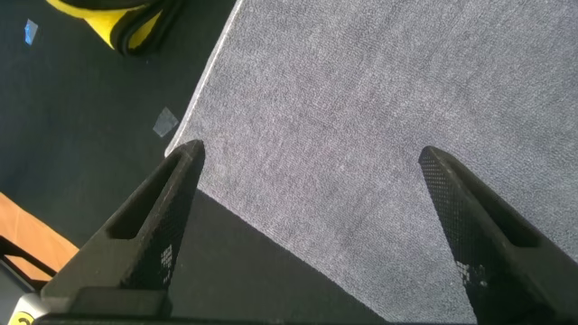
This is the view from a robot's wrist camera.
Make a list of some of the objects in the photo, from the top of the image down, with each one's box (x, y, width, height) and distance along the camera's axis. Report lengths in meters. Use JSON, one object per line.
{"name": "yellow and black cloth", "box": [47, 0, 136, 55], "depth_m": 0.244}
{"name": "gray towel", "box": [167, 0, 411, 322], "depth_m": 0.228}

